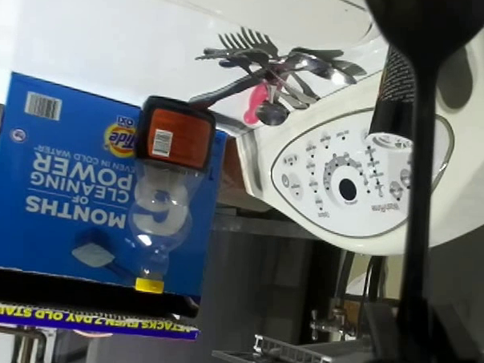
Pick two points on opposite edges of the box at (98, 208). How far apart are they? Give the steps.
Physical size ≈ 30.8 cm
Opposite edges: (80, 328), (116, 102)
Apparent size = sqrt((116 - 80)^2 + (328 - 102)^2) = 229 px
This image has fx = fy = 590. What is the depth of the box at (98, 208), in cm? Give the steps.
Depth = focal length * physical size / apparent size = 590 * 30.8 / 229 = 79.4 cm
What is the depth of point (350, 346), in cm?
77.8
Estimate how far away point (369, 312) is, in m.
0.162
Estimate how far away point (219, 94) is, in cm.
68.4
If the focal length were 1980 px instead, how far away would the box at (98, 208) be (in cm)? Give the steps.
Depth = focal length * physical size / apparent size = 1980 * 30.8 / 229 = 266.3 cm
